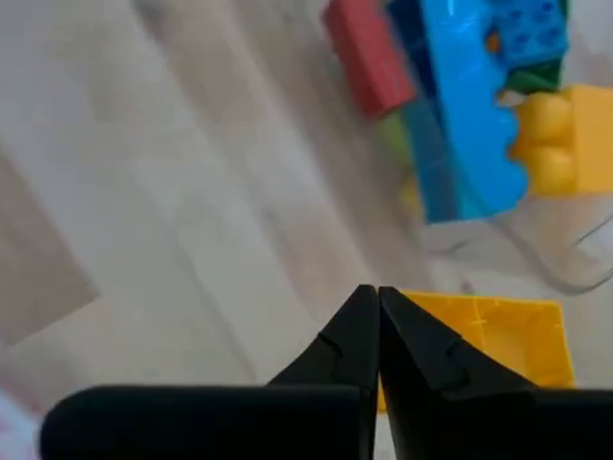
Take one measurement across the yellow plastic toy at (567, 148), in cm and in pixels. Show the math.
Real size: about 6.3 cm
Edges: (564, 90), (570, 195)
Apparent size = sqrt((570 - 564)^2 + (195 - 90)^2) = 105 px
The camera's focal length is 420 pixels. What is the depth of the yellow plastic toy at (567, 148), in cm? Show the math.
Depth = focal length * real size / apparent size = 420 * 6.3 / 105 = 25.2 cm
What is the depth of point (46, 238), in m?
0.202
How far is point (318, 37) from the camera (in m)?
0.258
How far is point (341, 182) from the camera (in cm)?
25.9
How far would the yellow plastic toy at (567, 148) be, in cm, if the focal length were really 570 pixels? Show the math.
Depth = focal length * real size / apparent size = 570 * 6.3 / 105 = 34.2 cm
